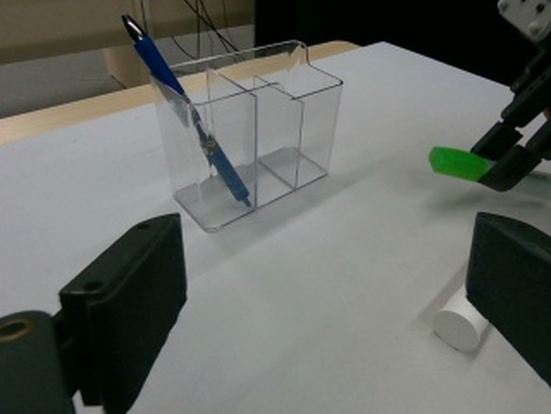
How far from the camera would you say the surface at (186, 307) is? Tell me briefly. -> Roughly 22.7 cm.
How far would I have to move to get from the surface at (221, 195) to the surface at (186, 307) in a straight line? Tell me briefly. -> Roughly 7.9 cm.
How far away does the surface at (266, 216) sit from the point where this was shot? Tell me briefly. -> Roughly 29.1 cm from the viewpoint.
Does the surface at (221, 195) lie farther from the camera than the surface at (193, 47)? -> no
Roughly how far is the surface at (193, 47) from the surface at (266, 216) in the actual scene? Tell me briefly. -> Roughly 199.8 cm in a straight line.
